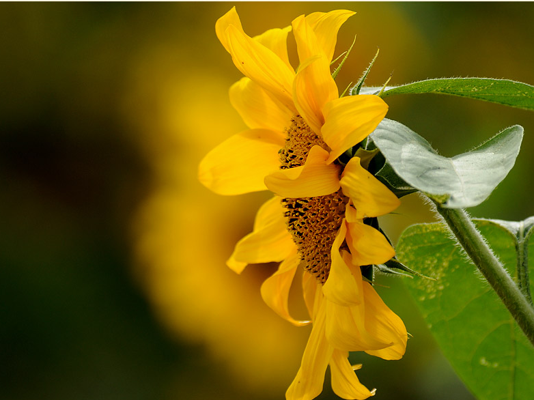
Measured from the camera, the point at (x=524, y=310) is 13.0in away.
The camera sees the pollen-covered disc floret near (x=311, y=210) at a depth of 14.3in.
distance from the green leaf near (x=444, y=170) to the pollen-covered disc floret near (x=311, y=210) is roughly 2.9in
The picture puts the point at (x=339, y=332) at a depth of 13.8in.
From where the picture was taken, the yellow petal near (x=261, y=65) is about 14.3in away.
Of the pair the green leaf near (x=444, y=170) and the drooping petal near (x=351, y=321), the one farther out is the drooping petal.
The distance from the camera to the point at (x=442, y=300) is 17.2in.
